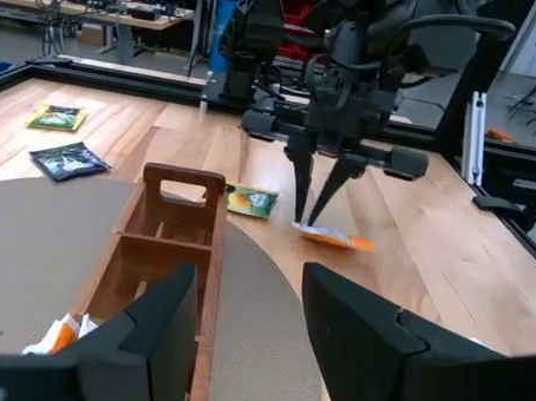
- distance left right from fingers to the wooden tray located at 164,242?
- 4.6 cm left
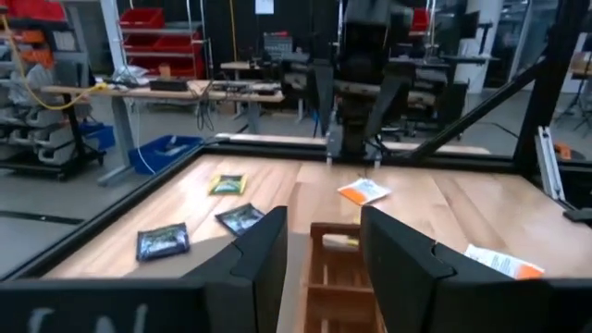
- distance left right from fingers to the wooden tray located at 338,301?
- 2.6 cm right
